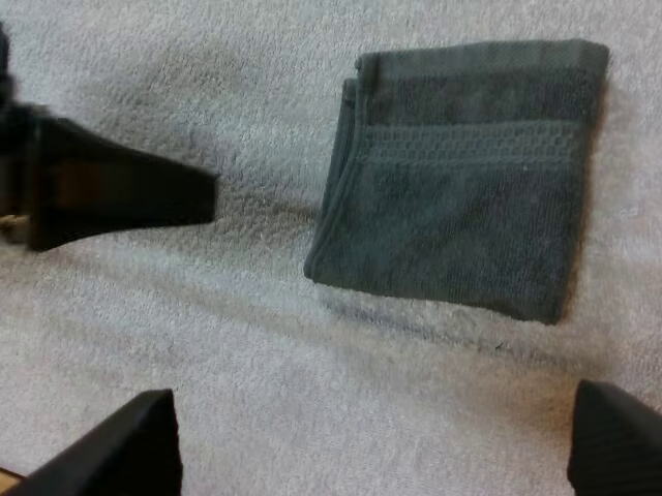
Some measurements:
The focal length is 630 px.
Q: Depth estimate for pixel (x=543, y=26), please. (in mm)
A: about 328mm
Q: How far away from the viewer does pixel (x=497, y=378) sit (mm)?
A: about 302mm
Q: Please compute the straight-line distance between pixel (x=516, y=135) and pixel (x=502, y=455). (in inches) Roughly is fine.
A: about 6in
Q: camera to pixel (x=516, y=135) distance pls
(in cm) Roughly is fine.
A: about 30cm
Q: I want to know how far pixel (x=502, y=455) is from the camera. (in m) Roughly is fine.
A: about 0.30m
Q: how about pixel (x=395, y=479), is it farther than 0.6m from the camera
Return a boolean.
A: false
